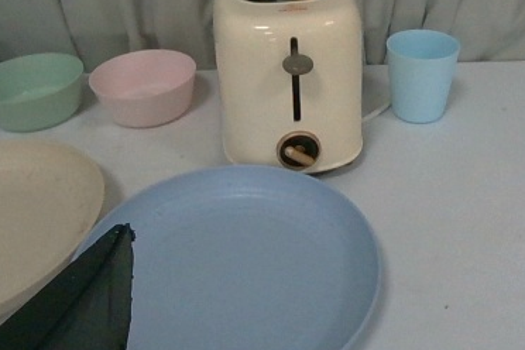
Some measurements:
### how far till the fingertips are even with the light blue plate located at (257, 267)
about 23.7 cm

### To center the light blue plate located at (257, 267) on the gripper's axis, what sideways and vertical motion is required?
3.7 cm left / 26.1 cm down

